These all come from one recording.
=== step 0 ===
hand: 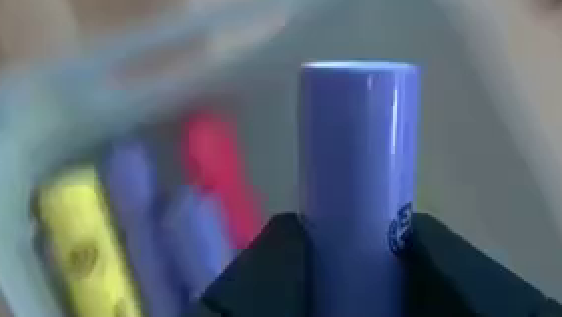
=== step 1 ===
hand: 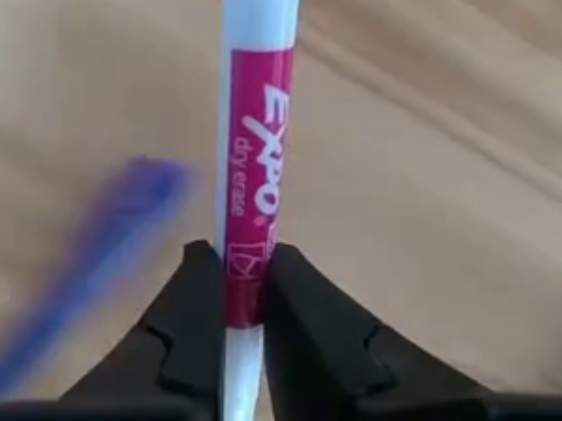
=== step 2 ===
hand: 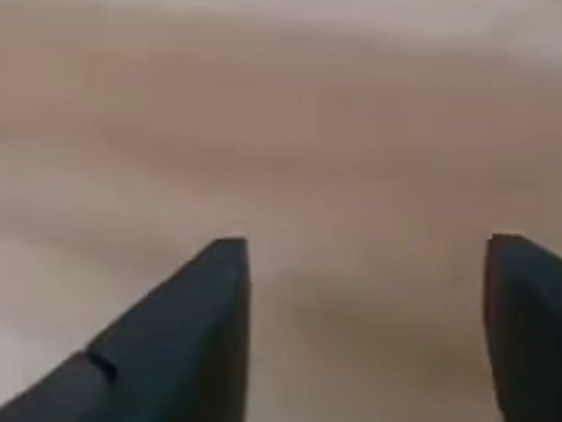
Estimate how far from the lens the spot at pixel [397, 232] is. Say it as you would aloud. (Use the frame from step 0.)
ninety-two millimetres
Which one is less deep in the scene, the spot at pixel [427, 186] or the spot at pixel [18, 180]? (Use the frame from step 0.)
the spot at pixel [18, 180]
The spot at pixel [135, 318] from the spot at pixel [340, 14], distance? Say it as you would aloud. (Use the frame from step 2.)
eighty-eight millimetres
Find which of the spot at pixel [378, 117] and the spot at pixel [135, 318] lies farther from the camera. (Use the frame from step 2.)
the spot at pixel [378, 117]
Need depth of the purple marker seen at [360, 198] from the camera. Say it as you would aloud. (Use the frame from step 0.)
eighty-nine millimetres
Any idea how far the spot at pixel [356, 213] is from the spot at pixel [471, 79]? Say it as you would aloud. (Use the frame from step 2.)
thirty millimetres
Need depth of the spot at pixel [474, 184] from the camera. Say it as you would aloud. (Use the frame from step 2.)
one hundred forty-six millimetres
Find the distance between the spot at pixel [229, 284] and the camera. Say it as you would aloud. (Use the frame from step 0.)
seventy-nine millimetres
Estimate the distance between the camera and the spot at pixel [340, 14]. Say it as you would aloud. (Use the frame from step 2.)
one hundred fifty-three millimetres
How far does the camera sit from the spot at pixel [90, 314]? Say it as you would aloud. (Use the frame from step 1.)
one hundred fifty millimetres
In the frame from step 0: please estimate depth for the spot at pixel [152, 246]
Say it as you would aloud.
two hundred four millimetres
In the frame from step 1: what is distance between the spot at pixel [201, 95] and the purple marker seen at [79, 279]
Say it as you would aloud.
fifty-four millimetres
